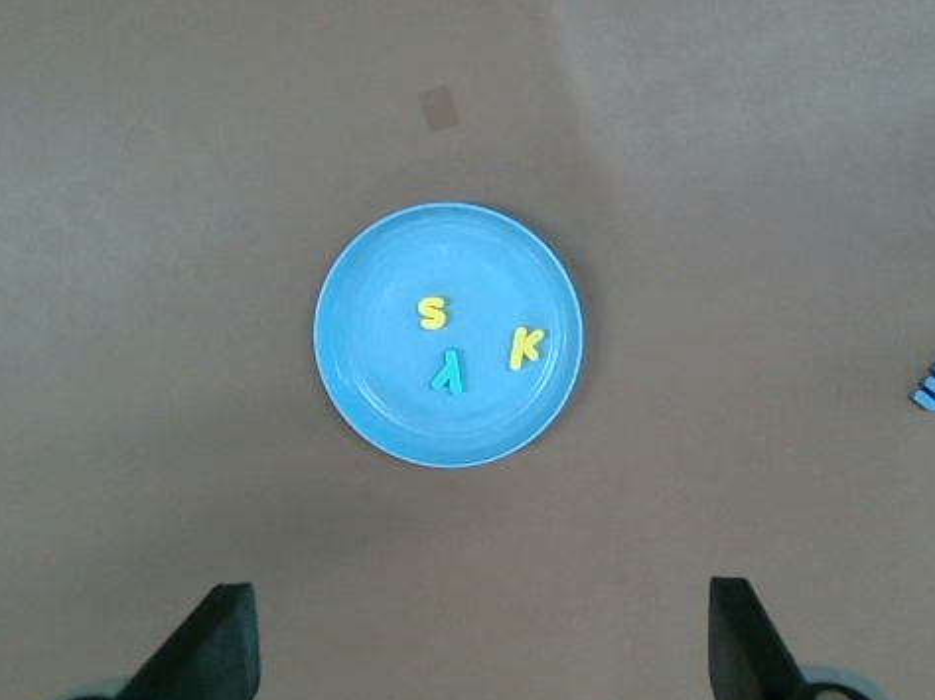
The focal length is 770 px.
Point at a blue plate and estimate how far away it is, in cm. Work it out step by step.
Pixel: (373, 385)
Endpoints: (353, 240), (543, 429)
Span in the image = sqrt((543 - 353)^2 + (429 - 240)^2) = 268 px
Real span ≈ 19.8 cm
Distance from the camera = focal length * real span / span in the image = 770 * 19.8 / 268 = 56.9 cm
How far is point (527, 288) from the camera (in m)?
0.579
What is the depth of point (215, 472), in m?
0.596
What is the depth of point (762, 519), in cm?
61.0
